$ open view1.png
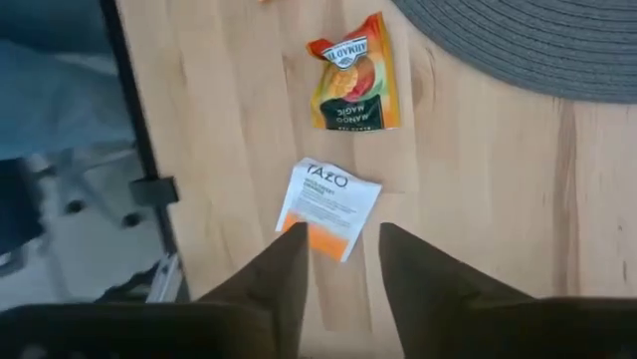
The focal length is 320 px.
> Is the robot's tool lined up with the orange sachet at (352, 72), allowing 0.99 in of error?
No.
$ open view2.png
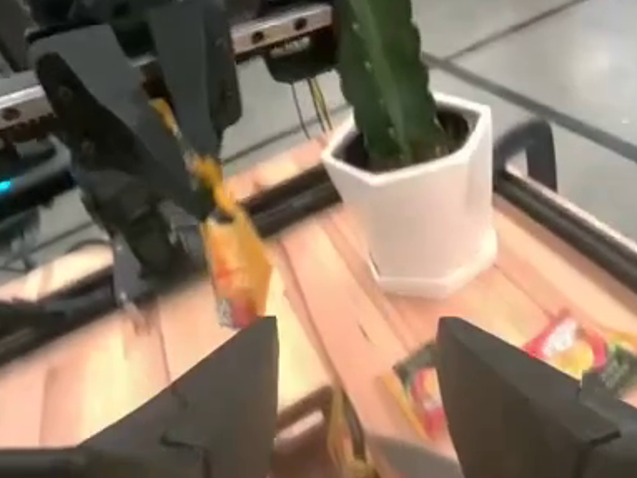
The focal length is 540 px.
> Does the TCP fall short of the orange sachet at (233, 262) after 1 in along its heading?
Yes.
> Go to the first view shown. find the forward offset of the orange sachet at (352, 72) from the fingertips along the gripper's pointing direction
Still 5.1 in.
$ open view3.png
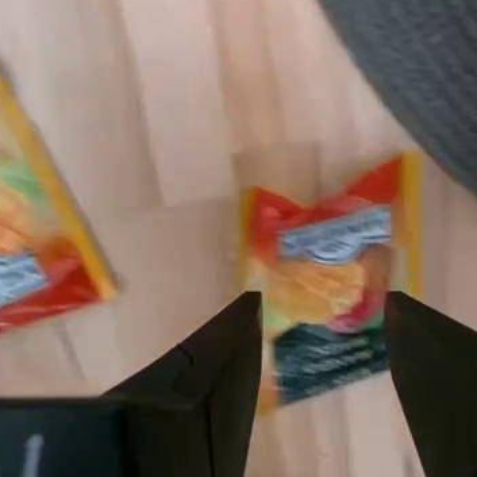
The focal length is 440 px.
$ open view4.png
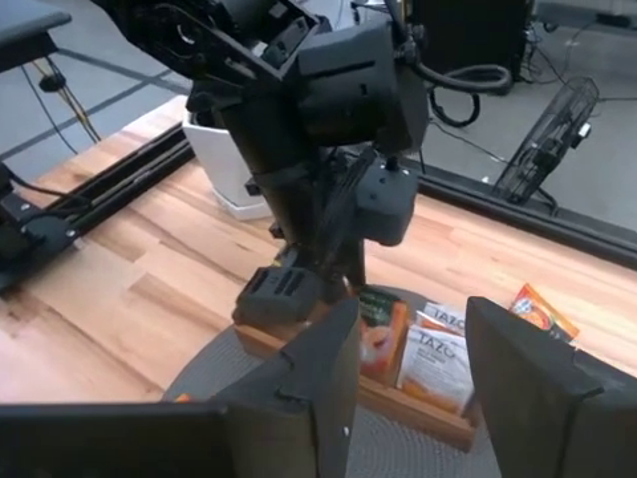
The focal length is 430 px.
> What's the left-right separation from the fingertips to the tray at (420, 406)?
1.0 in right to line up with the tray at (420, 406).
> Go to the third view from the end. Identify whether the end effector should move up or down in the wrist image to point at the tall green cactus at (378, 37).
I'd say up.
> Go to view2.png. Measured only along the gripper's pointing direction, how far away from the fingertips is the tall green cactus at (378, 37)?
12.4 in in the pointing direction.
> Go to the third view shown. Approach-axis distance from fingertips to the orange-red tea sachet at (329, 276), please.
Around 0.8 in forward.
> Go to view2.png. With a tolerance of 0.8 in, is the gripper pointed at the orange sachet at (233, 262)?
No.
